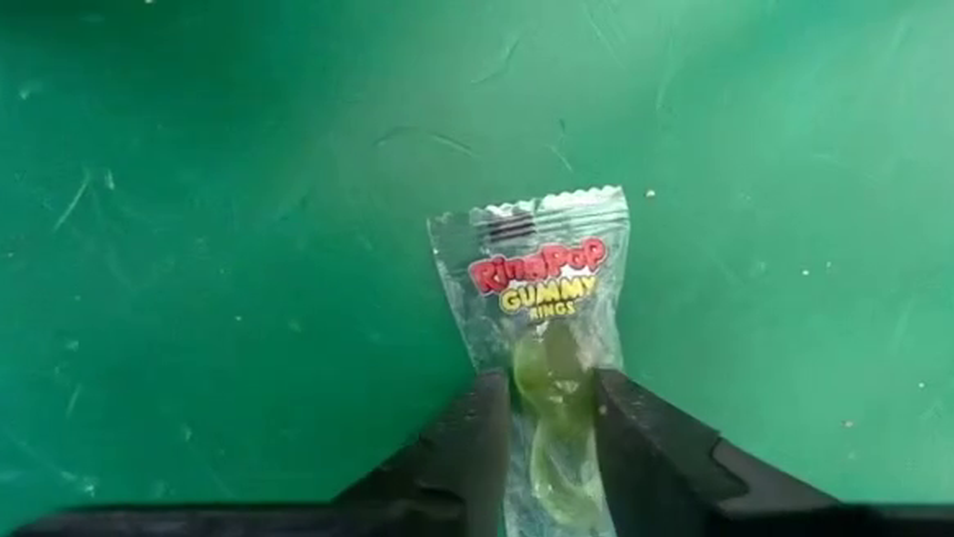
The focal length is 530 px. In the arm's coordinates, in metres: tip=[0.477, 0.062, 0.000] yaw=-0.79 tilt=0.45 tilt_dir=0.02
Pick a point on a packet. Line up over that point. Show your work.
Packet: at (527, 252)
Going straight down, the gripper lands at: (551, 392)
Gap right in the picture ≈ -0.008 m
Gap up in the picture ≈ 0.028 m
Picture right, in the arm's axes = (cos(yaw), sin(yaw)) = (cos(-0.79), sin(-0.79)) = (0.704, -0.710)
Picture up, in the arm's axes = (-sin(yaw), cos(yaw)) = (0.710, 0.704)
Move = gap right × picture right + gap up × picture up = -0.008 × (0.704, -0.710) + 0.028 × (0.710, 0.704) = (0.014, 0.025) m
Target = tip + move = (0.477, 0.062) + (0.014, 0.025) = (0.491, 0.087) m
Length of the move = √(0.014² + 0.025²) = 0.029 m
Lined up to begin with (within 0.02 m)? 0.029 ≥ 0.02, so no
